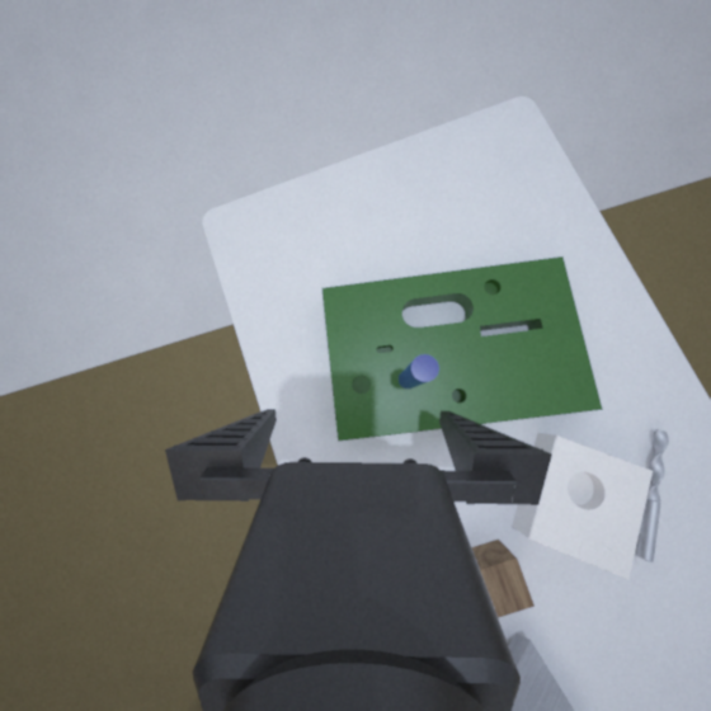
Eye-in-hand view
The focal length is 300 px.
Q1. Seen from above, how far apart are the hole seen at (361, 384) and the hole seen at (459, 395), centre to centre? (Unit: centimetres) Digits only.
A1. 6.1

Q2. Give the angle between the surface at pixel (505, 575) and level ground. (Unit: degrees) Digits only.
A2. 0

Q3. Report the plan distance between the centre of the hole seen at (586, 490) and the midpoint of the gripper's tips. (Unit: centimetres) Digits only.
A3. 13.5

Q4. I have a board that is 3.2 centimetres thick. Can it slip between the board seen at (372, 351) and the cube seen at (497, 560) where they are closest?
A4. yes

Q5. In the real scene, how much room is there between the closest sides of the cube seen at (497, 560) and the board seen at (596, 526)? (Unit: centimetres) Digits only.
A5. 1.2

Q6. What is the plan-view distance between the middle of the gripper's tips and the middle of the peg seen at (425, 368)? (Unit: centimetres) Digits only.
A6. 3.6

